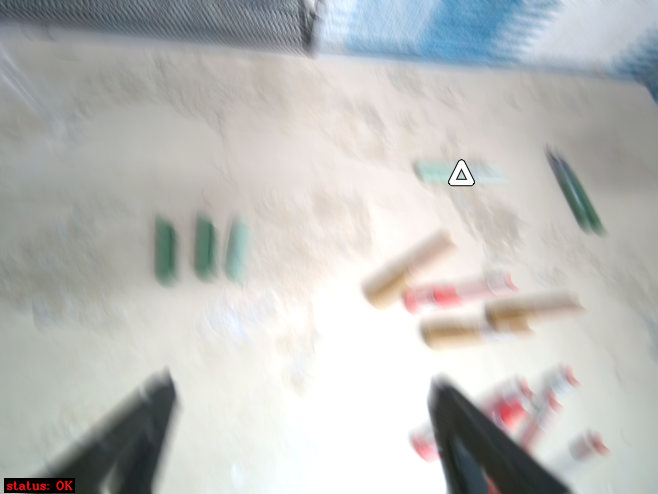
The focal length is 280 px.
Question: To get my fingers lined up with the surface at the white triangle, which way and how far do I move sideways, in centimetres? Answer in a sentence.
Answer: I need to move sideways to line up with the surface at the white triangle, and the move is 22.3 cm to the right.

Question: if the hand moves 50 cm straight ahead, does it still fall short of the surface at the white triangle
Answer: no

